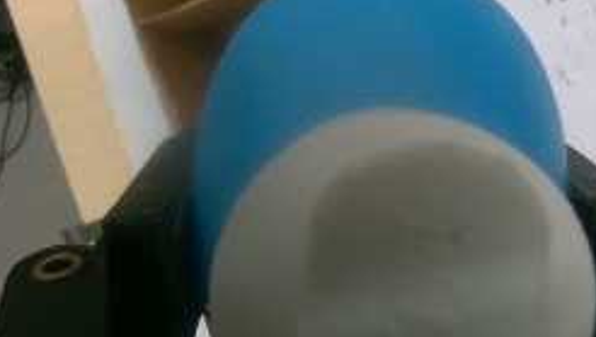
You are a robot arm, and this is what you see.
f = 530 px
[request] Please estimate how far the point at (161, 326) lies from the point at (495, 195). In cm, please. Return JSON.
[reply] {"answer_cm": 5}
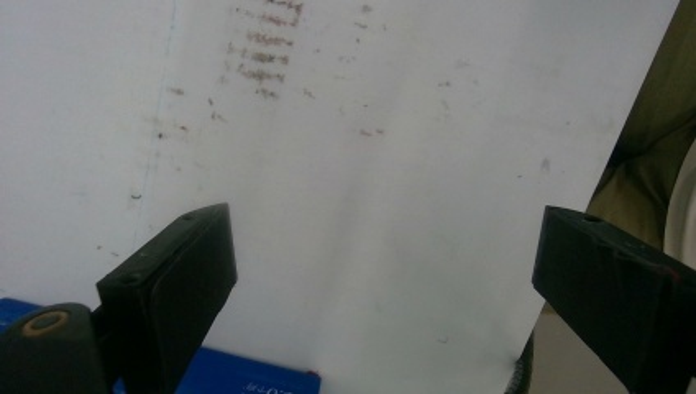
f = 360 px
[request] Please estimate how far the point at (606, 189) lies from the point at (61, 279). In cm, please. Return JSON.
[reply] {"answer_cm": 51}
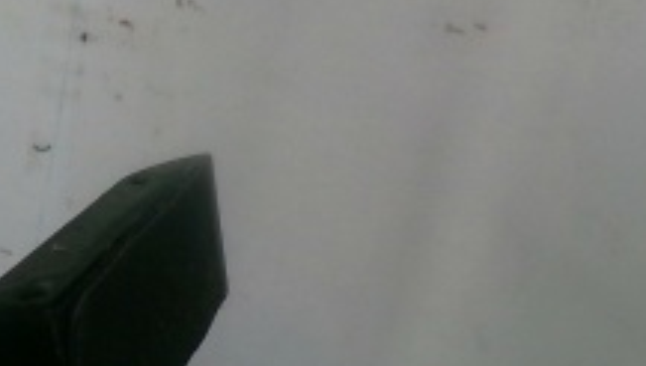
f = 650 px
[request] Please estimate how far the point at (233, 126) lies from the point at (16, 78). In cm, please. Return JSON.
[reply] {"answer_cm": 8}
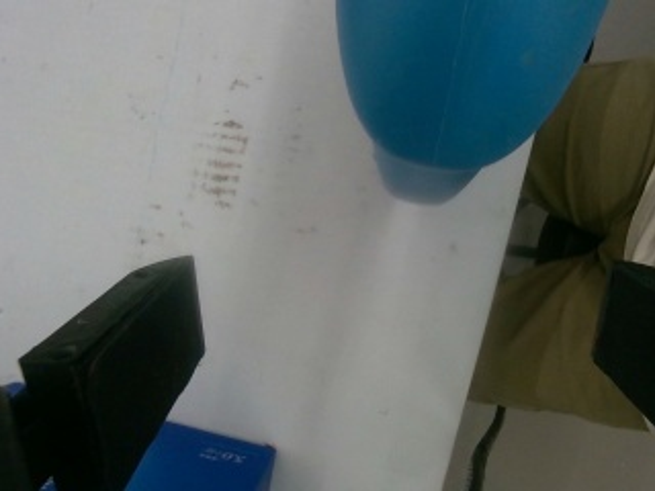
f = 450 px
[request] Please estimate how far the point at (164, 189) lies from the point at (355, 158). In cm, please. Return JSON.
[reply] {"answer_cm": 16}
